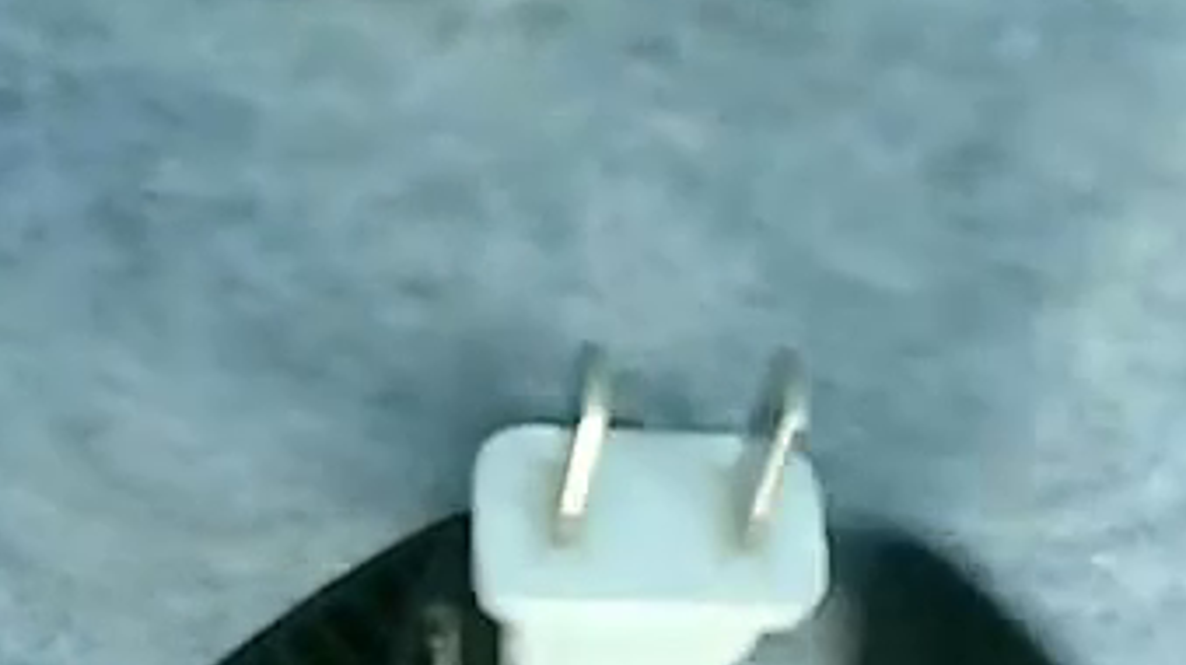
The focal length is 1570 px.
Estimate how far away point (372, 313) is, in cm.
10.2
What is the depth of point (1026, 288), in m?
0.09
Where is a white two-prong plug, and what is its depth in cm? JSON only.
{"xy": [638, 554], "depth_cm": 10.3}
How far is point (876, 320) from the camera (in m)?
0.10
